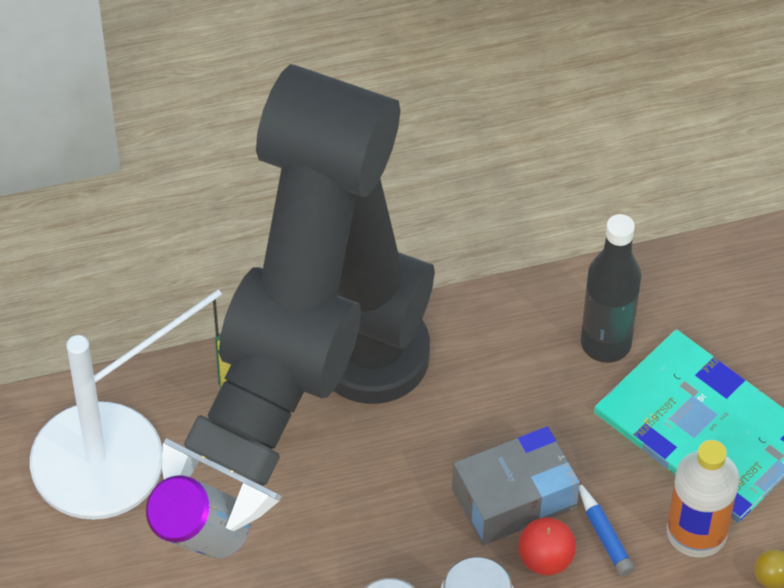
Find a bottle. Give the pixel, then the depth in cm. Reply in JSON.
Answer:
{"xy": [703, 501], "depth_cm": 295.5}

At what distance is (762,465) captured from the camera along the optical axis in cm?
310.4

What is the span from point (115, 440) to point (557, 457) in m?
0.50

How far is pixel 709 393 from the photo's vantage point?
315.8cm

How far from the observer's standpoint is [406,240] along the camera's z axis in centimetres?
421.3

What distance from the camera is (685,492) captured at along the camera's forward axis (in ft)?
9.72

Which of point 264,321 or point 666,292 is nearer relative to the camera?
point 264,321

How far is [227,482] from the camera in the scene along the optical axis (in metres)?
3.10

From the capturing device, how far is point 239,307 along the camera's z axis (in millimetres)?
2698

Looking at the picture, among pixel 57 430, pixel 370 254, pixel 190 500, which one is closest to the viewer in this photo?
pixel 190 500

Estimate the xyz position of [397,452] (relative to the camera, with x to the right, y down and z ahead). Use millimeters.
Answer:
(7, 180, 3127)

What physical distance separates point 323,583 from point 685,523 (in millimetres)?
402

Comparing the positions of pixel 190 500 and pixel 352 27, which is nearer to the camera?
pixel 190 500

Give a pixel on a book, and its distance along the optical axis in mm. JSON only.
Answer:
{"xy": [697, 411], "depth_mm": 3144}

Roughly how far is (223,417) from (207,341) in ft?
1.71

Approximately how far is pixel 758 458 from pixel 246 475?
693 mm

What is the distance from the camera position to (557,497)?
3045mm

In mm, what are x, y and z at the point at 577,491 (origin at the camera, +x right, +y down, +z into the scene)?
(206, 219, 3056)

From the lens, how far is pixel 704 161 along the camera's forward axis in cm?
430.0
